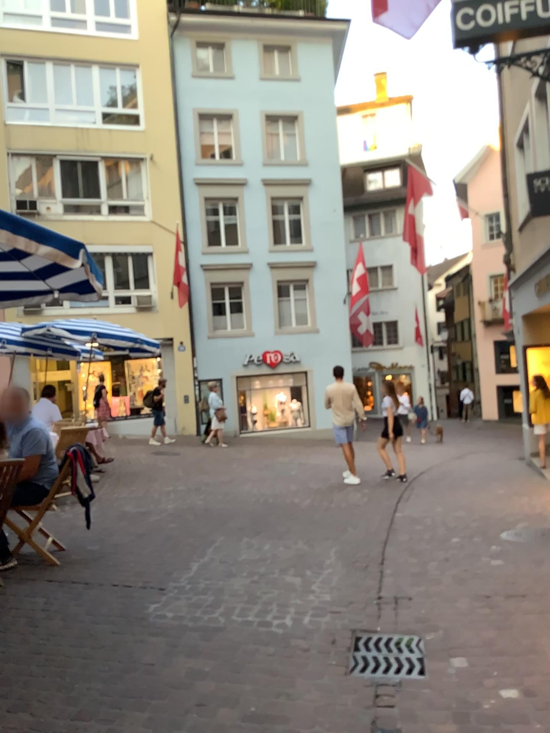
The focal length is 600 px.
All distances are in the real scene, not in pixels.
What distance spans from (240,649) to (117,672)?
617mm

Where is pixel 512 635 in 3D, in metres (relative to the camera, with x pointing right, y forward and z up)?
(1.24, 3.12, -1.44)

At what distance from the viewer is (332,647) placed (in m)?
3.12

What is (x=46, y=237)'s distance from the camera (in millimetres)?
2734

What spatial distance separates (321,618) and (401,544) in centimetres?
150

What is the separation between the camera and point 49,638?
10.5 feet

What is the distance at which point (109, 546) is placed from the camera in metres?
4.86

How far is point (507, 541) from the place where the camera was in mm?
4637

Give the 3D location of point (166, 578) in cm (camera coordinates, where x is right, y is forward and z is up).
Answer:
(-74, 414, -151)

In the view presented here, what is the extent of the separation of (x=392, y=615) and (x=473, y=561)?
3.55ft

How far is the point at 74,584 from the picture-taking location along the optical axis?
402cm

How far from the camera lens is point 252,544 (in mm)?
4887

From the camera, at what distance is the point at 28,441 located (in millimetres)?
4551

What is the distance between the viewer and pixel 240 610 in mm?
3600

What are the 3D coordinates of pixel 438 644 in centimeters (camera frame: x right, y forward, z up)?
(85, 310, -147)
